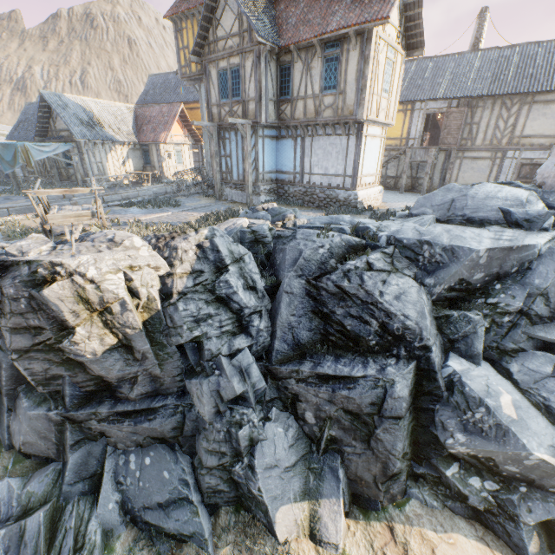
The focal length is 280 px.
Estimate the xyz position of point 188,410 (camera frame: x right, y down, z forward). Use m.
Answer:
(-2.67, 3.99, 8.32)

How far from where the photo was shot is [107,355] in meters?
7.62

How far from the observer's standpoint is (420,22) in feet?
40.5

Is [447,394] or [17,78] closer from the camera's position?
[447,394]

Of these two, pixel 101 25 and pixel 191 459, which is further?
pixel 101 25

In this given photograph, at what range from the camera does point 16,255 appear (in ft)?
23.9

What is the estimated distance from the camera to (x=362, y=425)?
8.27 m

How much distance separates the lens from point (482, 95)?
16531 millimetres

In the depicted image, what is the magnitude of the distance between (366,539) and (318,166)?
1473cm

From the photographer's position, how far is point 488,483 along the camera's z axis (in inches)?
355

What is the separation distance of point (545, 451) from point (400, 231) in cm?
762

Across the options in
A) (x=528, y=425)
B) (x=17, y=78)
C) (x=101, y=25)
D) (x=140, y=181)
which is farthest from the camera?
(x=101, y=25)

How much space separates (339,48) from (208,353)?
1287 cm

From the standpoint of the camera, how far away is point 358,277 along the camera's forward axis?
28.3ft

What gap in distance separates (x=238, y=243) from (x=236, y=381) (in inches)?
181

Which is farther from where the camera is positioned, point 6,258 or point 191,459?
point 191,459

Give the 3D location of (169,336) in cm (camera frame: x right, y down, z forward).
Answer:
(-302, 164, 776)

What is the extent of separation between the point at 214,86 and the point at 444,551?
824 inches

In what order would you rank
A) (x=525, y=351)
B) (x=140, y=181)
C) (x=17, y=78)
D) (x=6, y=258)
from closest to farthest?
1. (x=6, y=258)
2. (x=525, y=351)
3. (x=140, y=181)
4. (x=17, y=78)

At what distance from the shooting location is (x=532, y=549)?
8508 mm

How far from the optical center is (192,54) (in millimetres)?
14195

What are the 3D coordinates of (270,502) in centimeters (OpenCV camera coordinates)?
(-19, 643, 793)

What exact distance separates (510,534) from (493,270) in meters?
8.24
